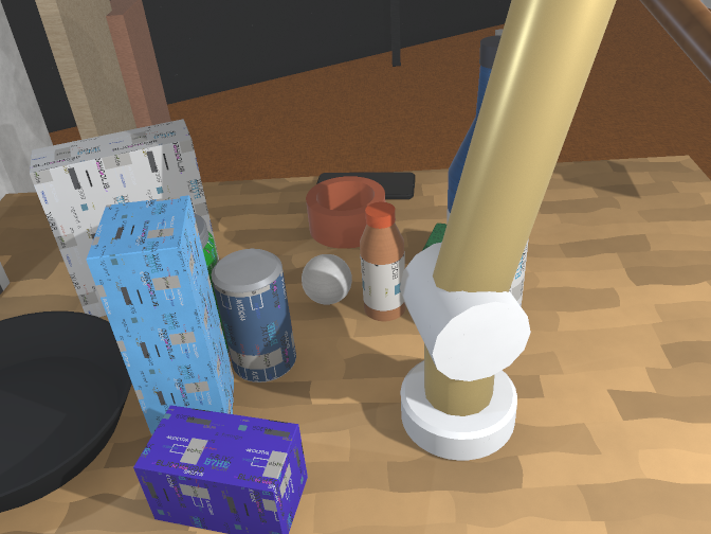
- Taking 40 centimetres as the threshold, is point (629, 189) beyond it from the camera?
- yes
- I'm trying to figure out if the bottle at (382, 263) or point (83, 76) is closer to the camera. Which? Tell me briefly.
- The bottle at (382, 263) is the nearer one.
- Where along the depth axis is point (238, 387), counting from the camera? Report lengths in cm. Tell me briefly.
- Roughly 65.0 centimetres.
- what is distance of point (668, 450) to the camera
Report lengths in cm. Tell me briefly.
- Its depth is about 56.1 centimetres.
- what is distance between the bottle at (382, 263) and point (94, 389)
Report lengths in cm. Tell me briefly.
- About 31.7 centimetres apart.
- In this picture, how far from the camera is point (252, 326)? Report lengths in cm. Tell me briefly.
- That's 60.6 centimetres.
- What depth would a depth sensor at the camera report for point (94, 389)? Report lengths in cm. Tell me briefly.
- Somewhere near 65.4 centimetres.
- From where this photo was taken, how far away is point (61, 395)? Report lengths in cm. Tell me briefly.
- Approximately 65.0 centimetres.
